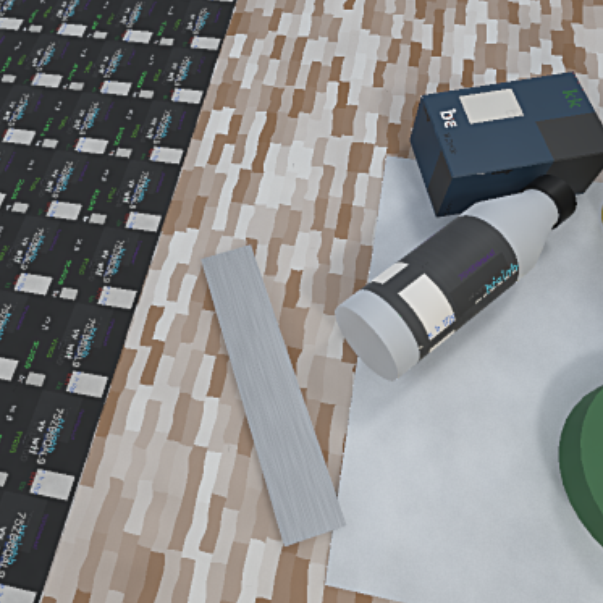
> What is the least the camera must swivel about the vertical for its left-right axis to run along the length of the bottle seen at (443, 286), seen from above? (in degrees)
~39°.
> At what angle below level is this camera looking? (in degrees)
~65°.
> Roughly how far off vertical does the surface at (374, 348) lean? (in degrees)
~0°.
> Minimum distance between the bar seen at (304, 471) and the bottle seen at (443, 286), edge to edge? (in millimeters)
~32 millimeters.
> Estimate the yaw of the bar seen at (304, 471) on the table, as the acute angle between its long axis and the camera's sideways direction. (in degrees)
~72°.
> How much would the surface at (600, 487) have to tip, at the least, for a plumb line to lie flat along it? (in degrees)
~89°.
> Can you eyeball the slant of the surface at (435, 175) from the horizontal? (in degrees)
~90°.
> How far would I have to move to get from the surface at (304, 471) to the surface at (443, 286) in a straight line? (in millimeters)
~119 millimeters.
